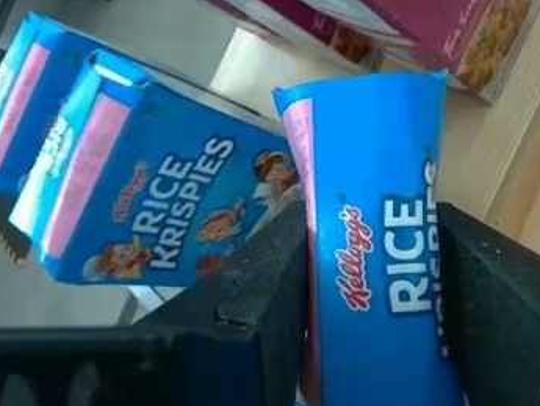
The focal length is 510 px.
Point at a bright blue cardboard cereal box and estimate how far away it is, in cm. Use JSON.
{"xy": [162, 177], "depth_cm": 18.0}
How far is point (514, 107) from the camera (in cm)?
21.7
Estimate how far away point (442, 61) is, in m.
0.181
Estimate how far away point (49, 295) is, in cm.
214.0
